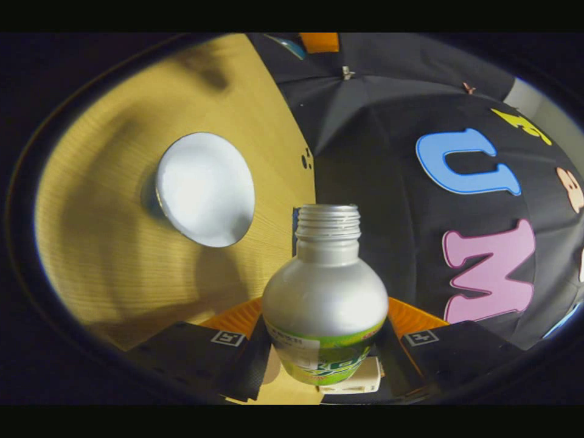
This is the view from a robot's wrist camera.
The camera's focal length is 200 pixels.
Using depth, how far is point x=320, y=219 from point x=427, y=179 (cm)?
About 67.2 cm apart.
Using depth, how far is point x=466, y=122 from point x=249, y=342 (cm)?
About 92.8 cm apart.
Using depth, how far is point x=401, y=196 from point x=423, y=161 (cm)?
About 17.1 cm apart.
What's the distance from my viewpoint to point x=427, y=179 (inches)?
Roughly 22.2 in from the viewpoint.
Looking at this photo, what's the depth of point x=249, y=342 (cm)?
It's roughly 7.6 cm from the lens.
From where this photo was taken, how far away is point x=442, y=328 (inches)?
2.5 in or so.
